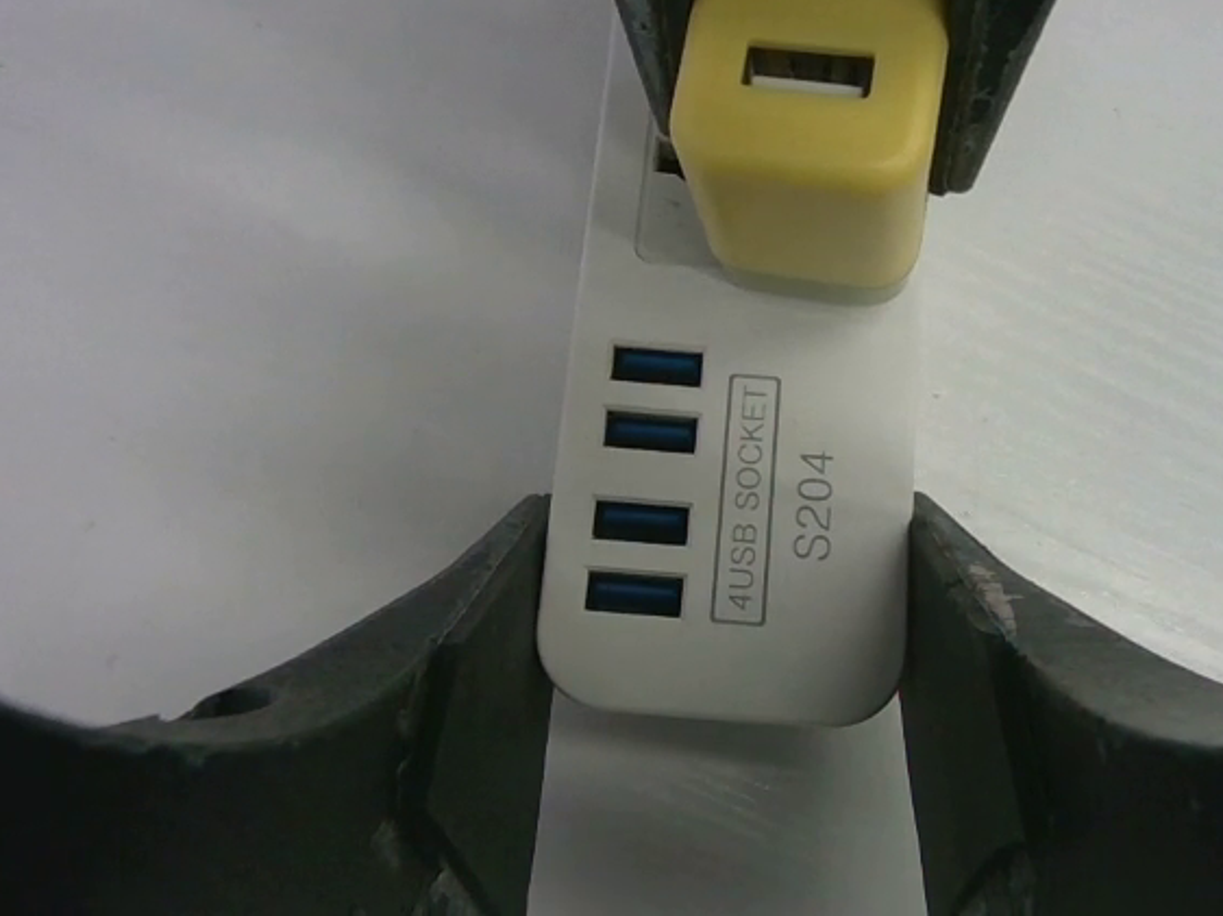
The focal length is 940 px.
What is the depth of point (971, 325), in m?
0.170
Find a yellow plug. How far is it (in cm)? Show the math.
Pixel: (814, 40)
Edges: (684, 51), (941, 86)
Size in pixels = √((941 - 684)² + (86 - 51)²) = 259 px
Actual size ≈ 2.5 cm
Depth = focal length × actual size / size in pixels = 940 × 2.5 / 259 = 9.1 cm
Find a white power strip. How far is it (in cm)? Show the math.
Pixel: (732, 501)
Edges: (571, 364), (917, 403)
Size in pixels = √((917 - 571)² + (403 - 364)²) = 348 px
Actual size ≈ 4.8 cm
Depth = focal length × actual size / size in pixels = 940 × 4.8 / 348 = 13.0 cm
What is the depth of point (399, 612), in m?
0.097
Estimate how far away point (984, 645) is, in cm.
9.1
